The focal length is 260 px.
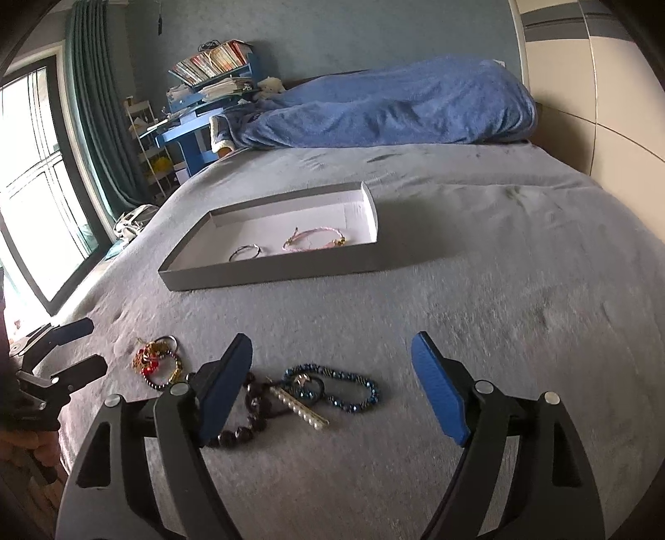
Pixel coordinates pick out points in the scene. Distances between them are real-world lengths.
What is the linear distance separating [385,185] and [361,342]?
36.5 cm

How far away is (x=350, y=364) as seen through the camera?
19.3 centimetres

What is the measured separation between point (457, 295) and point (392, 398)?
12.1 cm

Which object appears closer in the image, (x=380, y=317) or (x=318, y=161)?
(x=380, y=317)

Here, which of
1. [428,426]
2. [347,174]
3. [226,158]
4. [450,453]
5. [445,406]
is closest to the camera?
[445,406]

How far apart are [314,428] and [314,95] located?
1303 millimetres

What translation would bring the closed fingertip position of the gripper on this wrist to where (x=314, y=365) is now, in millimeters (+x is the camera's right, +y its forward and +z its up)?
(-13, 64, -37)

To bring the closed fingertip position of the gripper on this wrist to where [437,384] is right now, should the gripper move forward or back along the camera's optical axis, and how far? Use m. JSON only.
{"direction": "back", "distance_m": 0.048}

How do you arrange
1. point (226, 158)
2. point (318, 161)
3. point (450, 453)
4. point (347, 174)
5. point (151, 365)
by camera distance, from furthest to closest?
point (226, 158) > point (318, 161) > point (347, 174) > point (151, 365) > point (450, 453)

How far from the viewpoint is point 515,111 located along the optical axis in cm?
58.5

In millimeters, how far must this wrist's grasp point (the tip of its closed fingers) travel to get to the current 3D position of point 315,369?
75

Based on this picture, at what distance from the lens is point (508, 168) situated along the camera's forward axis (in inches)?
19.46

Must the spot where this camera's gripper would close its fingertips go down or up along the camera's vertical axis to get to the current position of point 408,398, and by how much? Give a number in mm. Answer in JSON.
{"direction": "down", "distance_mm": 53}

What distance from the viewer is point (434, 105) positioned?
76.8 centimetres

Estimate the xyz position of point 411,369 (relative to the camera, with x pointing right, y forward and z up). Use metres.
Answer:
(0.063, 0.178, -0.074)

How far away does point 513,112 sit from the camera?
1.933 feet

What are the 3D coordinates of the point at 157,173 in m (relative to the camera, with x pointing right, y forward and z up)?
(-1.490, 1.731, 0.866)

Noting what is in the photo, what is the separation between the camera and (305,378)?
179 mm

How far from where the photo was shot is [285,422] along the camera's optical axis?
16.0 centimetres

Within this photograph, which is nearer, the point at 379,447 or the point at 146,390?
the point at 379,447

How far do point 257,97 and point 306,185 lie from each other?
1.351 m

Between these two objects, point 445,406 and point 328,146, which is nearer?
point 445,406

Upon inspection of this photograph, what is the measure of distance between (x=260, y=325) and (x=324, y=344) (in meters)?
0.071

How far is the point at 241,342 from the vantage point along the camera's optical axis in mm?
102

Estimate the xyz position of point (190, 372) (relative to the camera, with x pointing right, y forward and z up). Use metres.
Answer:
(-0.133, 0.205, -0.096)

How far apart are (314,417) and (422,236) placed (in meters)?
0.253

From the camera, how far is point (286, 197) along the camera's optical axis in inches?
16.53
